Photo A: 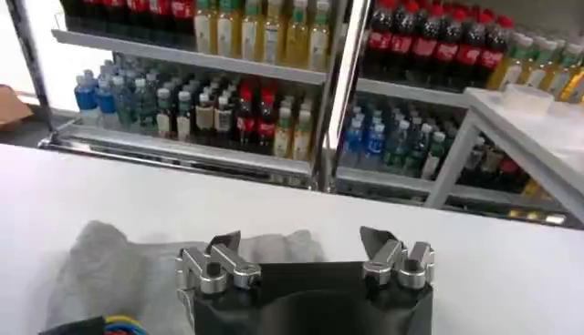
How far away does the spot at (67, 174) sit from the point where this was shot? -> 27.6 cm
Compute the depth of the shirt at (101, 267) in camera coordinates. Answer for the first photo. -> 20.0 cm
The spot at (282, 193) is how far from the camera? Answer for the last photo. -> 29.8 cm
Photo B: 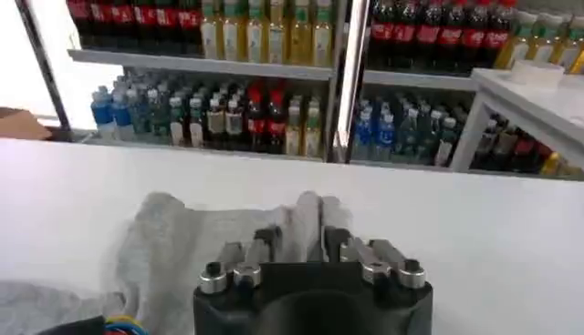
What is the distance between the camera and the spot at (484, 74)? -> 78.4 cm
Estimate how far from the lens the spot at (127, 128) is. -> 112.2 cm
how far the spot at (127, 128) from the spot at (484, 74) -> 117.4 cm
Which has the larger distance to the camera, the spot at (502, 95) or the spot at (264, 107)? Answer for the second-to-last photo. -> the spot at (264, 107)
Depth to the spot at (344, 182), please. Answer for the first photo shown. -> 107.0 cm
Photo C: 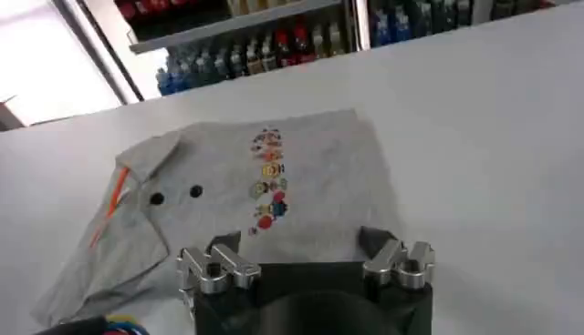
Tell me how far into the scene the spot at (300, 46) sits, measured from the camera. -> 121.3 cm
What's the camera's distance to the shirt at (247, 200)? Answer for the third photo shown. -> 29.7 cm
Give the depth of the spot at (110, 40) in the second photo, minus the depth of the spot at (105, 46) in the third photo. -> -18.5 cm
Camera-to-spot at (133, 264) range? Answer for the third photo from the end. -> 20.7 cm
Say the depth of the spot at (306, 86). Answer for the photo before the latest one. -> 108.0 cm
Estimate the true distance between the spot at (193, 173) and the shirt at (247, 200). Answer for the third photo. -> 8.0 cm
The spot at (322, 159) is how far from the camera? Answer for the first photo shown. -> 103.2 cm
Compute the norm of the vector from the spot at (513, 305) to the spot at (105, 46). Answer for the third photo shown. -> 142.4 cm
